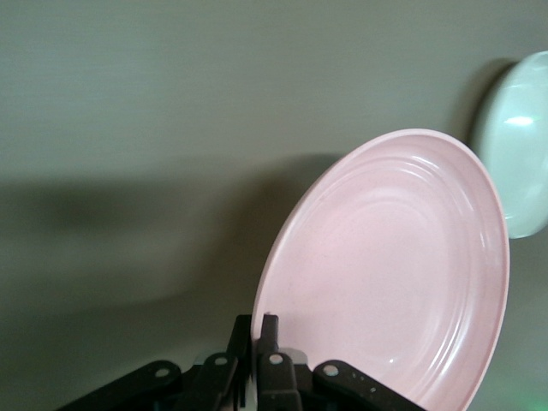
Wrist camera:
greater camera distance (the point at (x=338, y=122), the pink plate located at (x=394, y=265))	The point at (x=338, y=122).
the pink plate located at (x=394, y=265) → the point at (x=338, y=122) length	116 millimeters.
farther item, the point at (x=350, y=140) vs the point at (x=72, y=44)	The point at (x=350, y=140).
